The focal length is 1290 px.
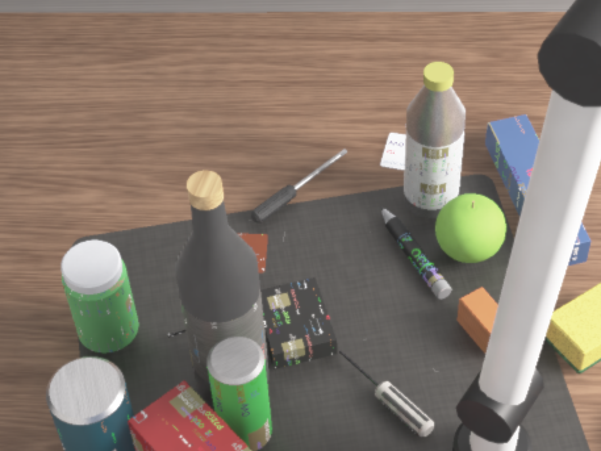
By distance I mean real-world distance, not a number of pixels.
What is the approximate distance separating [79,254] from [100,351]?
4.68 inches

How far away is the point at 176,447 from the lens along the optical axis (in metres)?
1.188

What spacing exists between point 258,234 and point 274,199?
45mm

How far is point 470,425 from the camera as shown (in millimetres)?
1167

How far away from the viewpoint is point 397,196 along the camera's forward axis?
147.2 cm

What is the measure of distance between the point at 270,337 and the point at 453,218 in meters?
0.231

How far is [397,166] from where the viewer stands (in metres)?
1.500

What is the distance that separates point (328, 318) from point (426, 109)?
0.238m

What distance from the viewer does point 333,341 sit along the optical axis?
1.319 meters

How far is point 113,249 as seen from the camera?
128.8 centimetres

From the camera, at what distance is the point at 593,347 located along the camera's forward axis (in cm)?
128.8

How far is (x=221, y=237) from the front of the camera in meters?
1.132

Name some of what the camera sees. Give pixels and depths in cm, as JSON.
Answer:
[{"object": "sponge", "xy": [596, 325], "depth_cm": 130.3}, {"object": "can", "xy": [241, 389], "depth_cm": 117.6}, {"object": "box", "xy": [296, 324], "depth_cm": 133.2}]

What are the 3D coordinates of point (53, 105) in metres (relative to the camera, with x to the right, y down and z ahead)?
(-0.303, -0.147, 1.586)

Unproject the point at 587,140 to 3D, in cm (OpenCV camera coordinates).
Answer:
(18.8, -5.6, 85.1)
